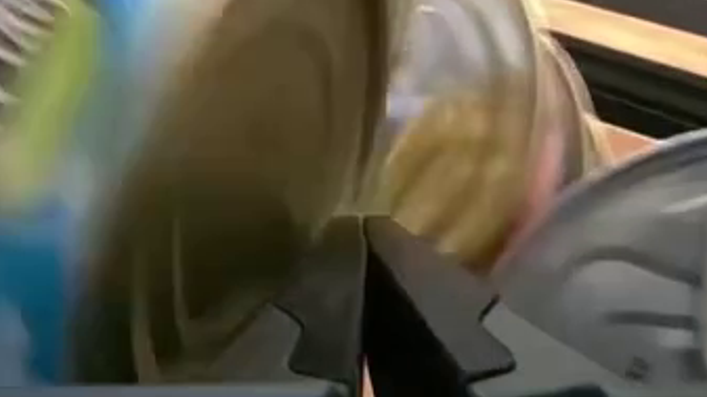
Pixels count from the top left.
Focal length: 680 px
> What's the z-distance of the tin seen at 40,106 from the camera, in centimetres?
Looks like 7.1 centimetres.
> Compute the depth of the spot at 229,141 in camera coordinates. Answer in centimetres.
Close to 8.5 centimetres.
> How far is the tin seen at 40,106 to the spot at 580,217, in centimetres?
Approximately 7.4 centimetres.
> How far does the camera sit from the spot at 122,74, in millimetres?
Around 71 millimetres.
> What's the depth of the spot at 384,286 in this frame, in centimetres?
It's 8.6 centimetres away.
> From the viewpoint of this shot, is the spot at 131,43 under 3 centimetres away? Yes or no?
No.
